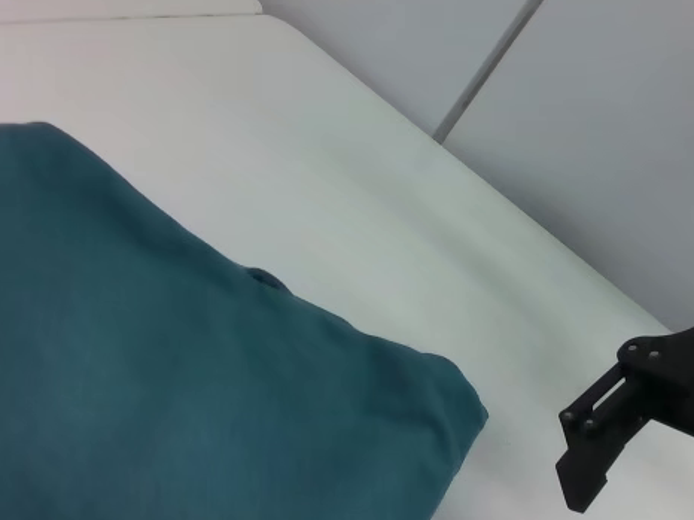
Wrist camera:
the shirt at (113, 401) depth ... 0.346 m
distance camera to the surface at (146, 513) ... 0.313 m
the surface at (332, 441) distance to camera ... 0.387 m
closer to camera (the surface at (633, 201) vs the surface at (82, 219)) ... the surface at (82, 219)
